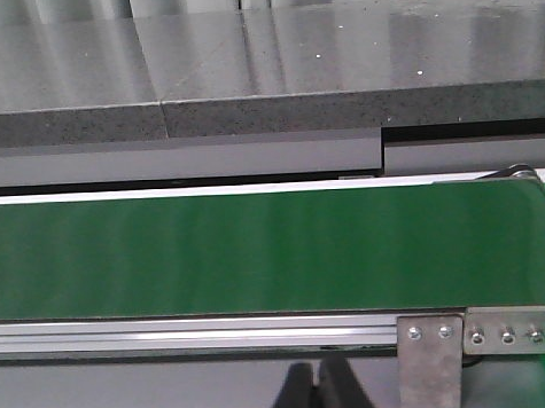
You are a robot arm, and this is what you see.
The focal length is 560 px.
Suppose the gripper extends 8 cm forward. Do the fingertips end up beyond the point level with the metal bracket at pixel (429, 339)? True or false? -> false
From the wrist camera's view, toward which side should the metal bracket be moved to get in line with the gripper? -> left
